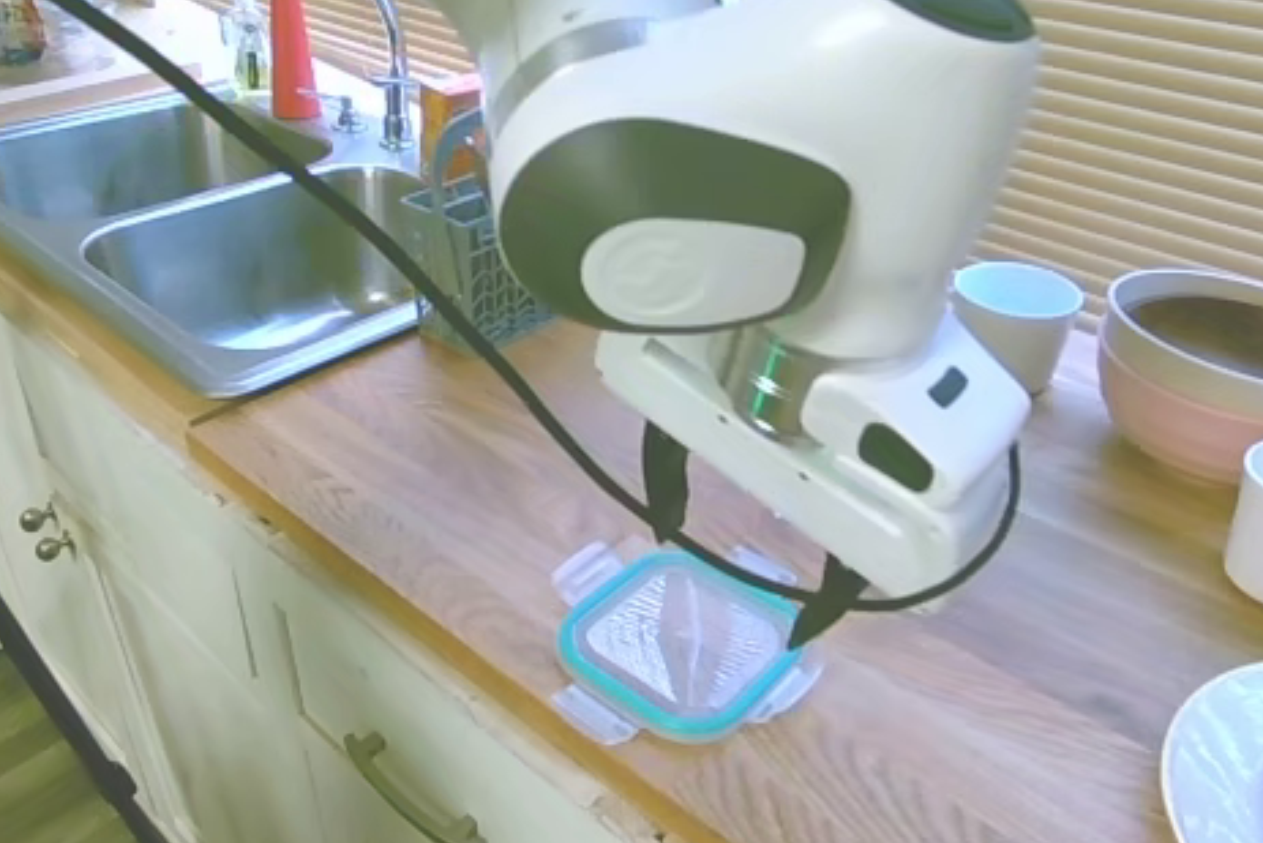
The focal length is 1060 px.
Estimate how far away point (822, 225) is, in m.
0.326
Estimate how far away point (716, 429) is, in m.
0.488
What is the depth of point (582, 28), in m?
0.345
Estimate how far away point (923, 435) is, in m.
0.391
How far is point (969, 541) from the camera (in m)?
0.410
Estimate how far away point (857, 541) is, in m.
0.459
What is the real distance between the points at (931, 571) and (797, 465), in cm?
7.0
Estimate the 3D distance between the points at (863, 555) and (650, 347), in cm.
13.2
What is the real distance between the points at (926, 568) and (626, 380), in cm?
16.4
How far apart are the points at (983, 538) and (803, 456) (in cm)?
8.1
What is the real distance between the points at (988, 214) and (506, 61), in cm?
17.3
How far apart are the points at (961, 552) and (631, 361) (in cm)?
17.4
